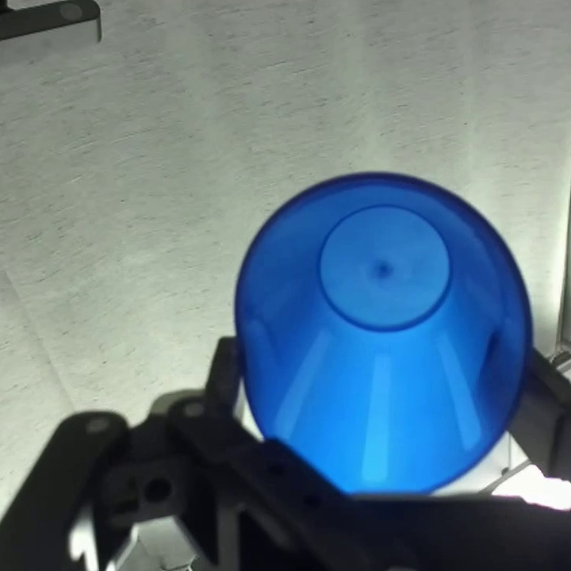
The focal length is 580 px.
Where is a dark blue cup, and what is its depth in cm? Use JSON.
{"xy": [383, 341], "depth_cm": 16.2}
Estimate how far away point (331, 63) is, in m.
1.145
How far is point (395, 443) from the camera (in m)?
0.156
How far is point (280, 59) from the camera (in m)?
1.088
